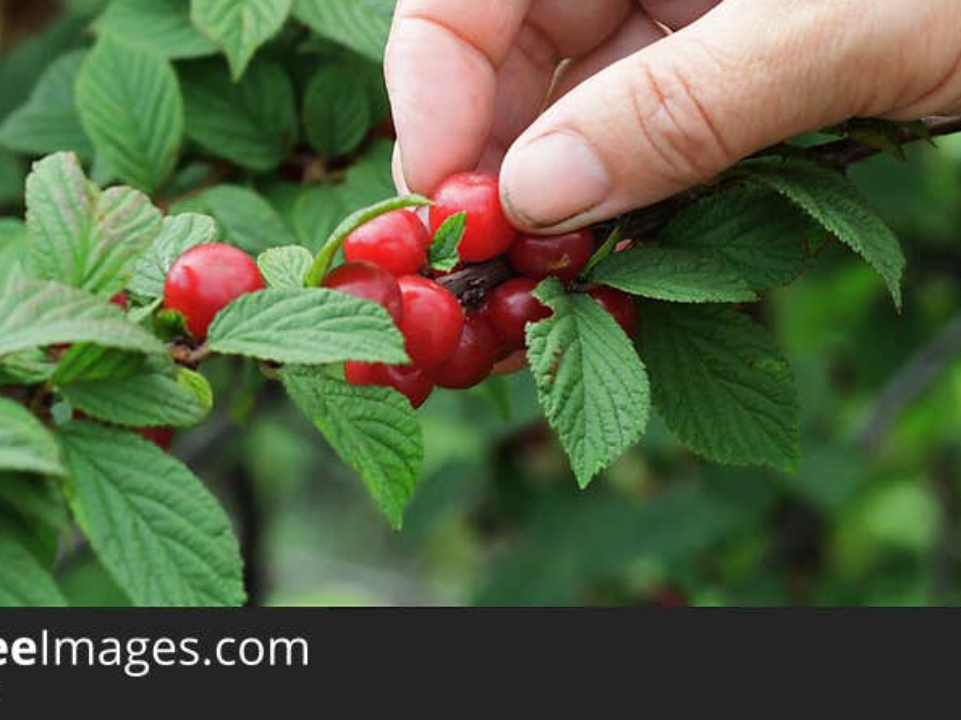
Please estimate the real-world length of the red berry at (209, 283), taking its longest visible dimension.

about 1.4 centimetres

